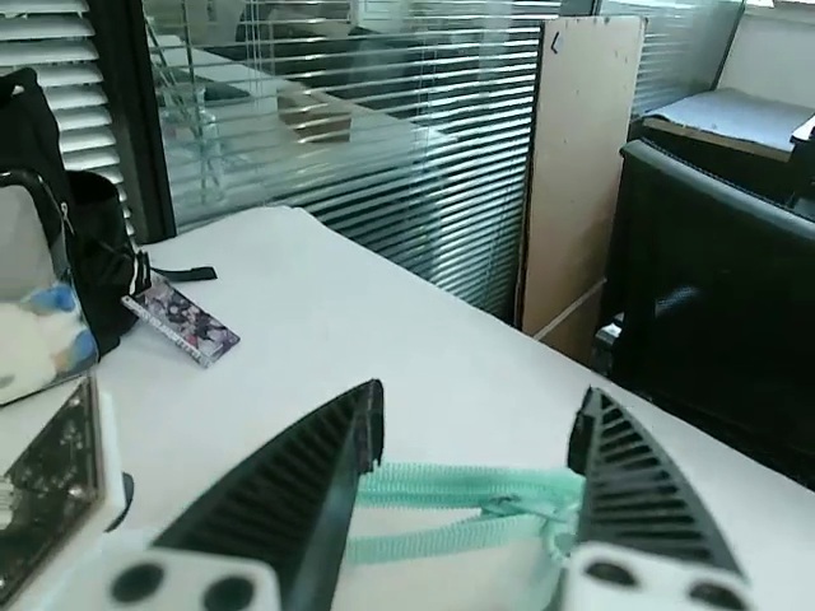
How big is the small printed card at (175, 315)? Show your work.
Physical size: about 9.1 cm
Edge pixels: (144, 291), (223, 353)
Apparent size = sqrt((223 - 144)^2 + (353 - 291)^2) = 100 px
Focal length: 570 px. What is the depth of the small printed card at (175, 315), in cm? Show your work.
Distance from the camera = focal length * physical size / apparent size = 570 * 9.1 / 100 = 51.9 cm
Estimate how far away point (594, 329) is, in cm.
153.5
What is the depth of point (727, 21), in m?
1.53
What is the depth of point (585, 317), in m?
1.47
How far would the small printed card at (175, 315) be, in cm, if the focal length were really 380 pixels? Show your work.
Distance from the camera = focal length * physical size / apparent size = 380 * 9.1 / 100 = 34.6 cm
